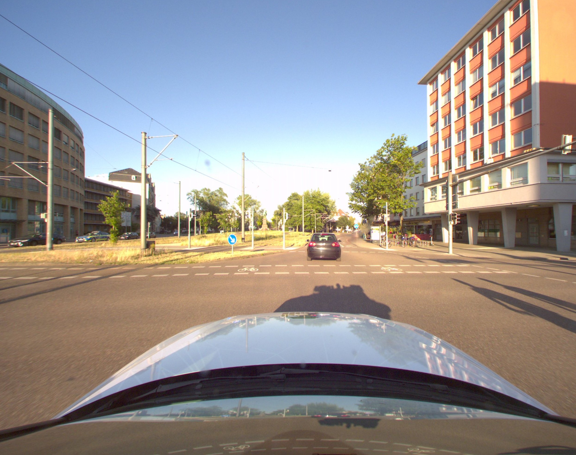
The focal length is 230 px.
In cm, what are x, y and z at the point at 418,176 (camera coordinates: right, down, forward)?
(2545, -974, 4256)

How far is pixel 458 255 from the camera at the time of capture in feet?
51.3

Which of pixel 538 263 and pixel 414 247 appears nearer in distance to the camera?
pixel 538 263

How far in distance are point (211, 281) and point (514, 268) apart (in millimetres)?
12263

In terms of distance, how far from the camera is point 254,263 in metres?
10.2

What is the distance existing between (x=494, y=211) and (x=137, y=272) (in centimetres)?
3710

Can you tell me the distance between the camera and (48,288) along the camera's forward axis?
6.36 meters

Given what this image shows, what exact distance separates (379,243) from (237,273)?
2396 centimetres

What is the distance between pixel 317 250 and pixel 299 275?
3.30 m

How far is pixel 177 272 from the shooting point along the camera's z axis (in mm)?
8344

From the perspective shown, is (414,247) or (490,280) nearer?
(490,280)

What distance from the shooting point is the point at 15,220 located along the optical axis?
35.7 m

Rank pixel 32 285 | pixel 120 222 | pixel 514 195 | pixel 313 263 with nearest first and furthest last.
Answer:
pixel 32 285, pixel 313 263, pixel 514 195, pixel 120 222

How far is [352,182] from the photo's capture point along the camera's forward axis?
4039cm

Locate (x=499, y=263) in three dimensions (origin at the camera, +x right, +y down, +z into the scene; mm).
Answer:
(10629, 1791, 10859)

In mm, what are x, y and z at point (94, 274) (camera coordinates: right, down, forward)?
(-6768, 1619, 8194)

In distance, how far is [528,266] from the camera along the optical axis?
994 centimetres

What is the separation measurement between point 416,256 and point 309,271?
9571mm

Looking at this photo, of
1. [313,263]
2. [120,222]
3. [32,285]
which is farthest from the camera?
[120,222]

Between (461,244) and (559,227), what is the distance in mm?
9162

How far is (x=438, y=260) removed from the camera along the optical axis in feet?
39.2

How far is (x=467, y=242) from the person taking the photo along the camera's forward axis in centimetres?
2847

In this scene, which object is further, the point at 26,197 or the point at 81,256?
the point at 26,197
